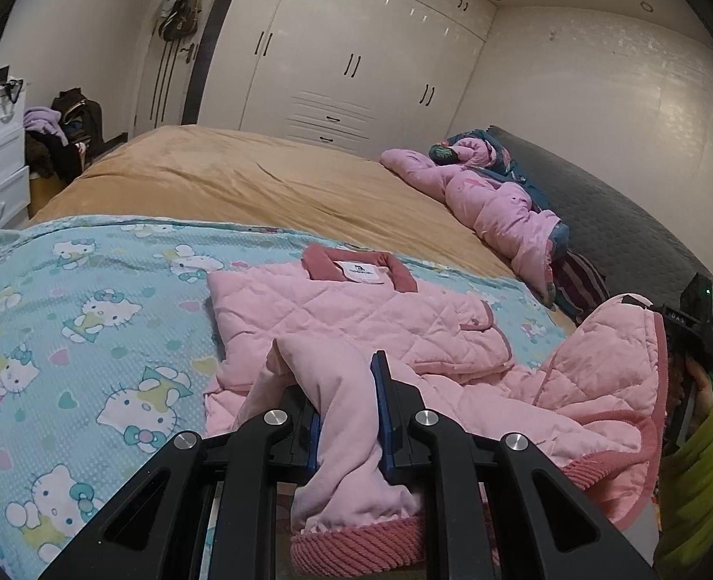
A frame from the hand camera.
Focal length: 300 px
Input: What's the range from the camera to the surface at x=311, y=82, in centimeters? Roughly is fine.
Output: 205 centimeters.
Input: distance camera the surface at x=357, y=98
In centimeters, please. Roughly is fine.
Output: 227 centimeters.
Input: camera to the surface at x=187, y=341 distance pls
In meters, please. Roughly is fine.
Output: 0.34 meters.
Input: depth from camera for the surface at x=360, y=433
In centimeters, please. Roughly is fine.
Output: 8 centimeters.
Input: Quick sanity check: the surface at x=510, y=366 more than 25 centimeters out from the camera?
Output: Yep.
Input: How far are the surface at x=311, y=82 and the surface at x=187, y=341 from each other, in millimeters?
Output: 2531 millimeters.
